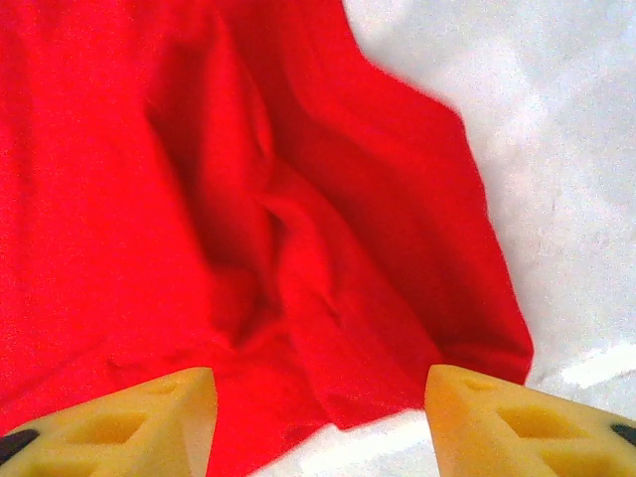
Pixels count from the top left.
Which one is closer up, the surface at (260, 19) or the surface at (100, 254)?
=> surface at (260, 19)
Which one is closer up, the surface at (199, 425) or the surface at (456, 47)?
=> surface at (199, 425)
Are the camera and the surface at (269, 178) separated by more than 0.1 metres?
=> yes
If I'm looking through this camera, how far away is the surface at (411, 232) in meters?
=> 0.170
